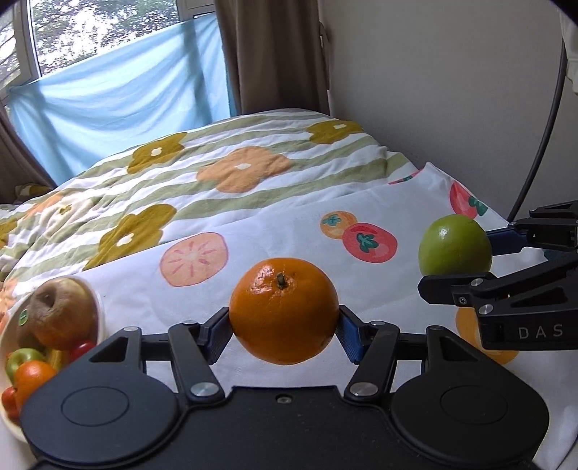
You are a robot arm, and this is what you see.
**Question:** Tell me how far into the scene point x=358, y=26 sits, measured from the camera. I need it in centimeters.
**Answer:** 82.5 cm

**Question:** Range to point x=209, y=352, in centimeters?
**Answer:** 10.1 cm

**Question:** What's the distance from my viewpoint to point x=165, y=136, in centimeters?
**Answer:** 106.5 cm

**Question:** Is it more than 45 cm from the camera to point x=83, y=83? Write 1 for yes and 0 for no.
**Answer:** 1

